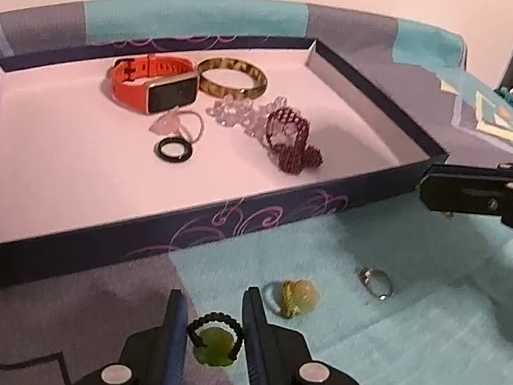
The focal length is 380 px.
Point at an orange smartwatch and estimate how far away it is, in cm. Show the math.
Location: (155, 83)
Endpoints: (112, 90), (197, 76)
Span in the image = sqrt((197 - 112)^2 + (90 - 76)^2) = 86 px
Physical span ≈ 6.2 cm
Distance = focal length * physical span / span in the image = 380 * 6.2 / 86 = 27.4 cm
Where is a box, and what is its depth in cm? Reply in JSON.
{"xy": [72, 190], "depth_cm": 20.7}
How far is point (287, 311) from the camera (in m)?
0.170
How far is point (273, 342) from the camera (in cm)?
9.2
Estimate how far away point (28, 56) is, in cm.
25.9
